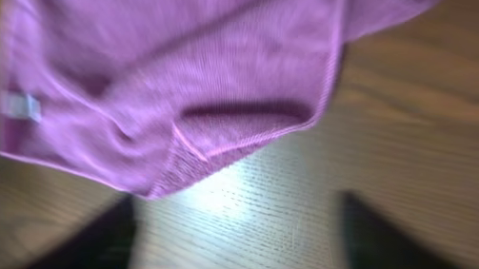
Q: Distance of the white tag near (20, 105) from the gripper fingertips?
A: 28.4 cm in a straight line.
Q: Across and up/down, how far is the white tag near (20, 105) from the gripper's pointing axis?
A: Move the gripper 20.4 cm left and 5.5 cm down.
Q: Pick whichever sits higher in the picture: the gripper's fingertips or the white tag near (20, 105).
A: The white tag near (20, 105) is higher in the picture.
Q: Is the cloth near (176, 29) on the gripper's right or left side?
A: Looks like left.
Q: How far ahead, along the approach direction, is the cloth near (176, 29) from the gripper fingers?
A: That'd be 15.6 cm.
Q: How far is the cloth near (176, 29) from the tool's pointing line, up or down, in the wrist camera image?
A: 2.4 cm up relative to the gripper axis.
